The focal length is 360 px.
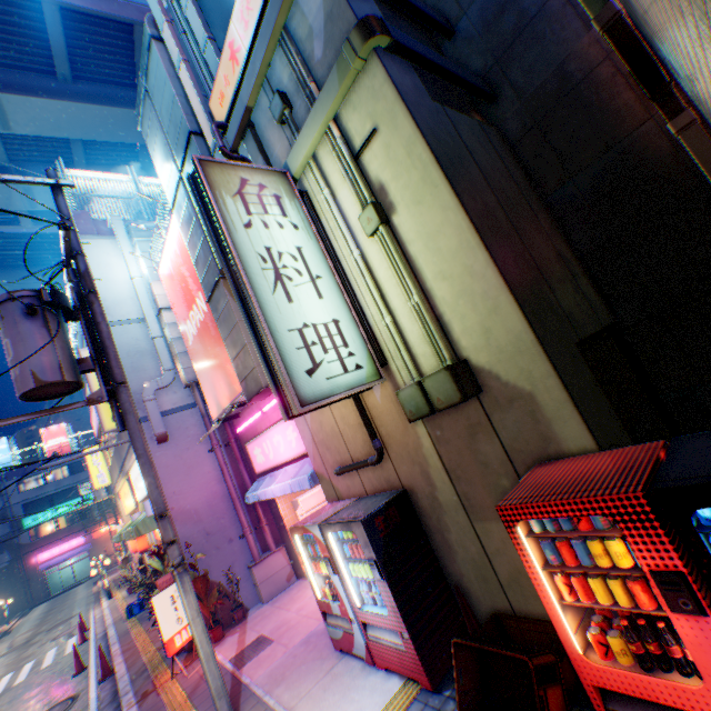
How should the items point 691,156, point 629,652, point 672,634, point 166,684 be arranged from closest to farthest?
point 672,634
point 629,652
point 691,156
point 166,684

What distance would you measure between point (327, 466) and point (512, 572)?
3465mm

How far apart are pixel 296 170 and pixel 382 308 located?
247 centimetres

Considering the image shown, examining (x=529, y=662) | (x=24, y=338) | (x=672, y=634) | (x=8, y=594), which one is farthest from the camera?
(x=8, y=594)

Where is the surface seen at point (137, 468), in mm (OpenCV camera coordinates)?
(-8036, 4151, 13086)

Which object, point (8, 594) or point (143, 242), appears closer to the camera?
point (143, 242)

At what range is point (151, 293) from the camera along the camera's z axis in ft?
37.1

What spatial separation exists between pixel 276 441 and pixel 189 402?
3486 millimetres

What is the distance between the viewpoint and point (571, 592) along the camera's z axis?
2.84 m

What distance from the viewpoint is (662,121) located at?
428cm

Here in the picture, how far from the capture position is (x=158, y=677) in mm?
7848

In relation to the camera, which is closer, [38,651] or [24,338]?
[24,338]

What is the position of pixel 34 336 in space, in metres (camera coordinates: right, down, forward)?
(-4.86, -0.29, 5.39)

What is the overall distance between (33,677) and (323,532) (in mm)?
16421

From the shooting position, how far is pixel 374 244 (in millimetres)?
4652

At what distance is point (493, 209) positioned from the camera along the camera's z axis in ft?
13.6

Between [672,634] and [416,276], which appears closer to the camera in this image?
[672,634]

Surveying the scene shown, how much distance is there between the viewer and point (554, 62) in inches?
194

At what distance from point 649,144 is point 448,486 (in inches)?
195

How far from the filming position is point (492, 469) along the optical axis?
4047 millimetres

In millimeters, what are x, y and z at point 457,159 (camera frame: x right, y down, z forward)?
(1186, -2288, 4148)

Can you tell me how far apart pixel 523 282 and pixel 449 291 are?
0.77 m

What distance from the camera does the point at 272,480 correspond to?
9.14m
